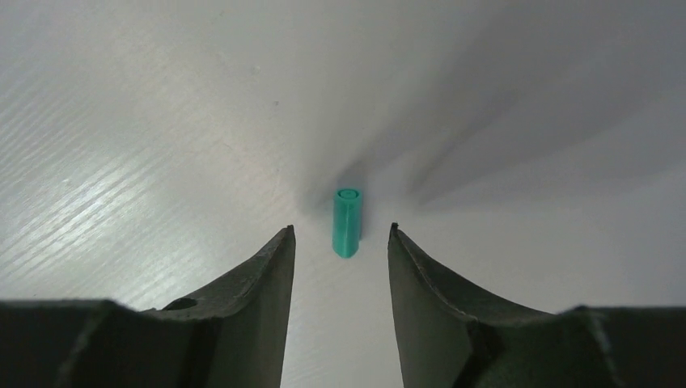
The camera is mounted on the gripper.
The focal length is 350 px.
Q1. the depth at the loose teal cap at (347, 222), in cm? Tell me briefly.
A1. Along the camera's viewing axis, the loose teal cap at (347, 222) is 15.6 centimetres out.

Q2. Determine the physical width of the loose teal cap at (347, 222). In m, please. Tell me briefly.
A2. The physical width of the loose teal cap at (347, 222) comes out to 0.013 metres.

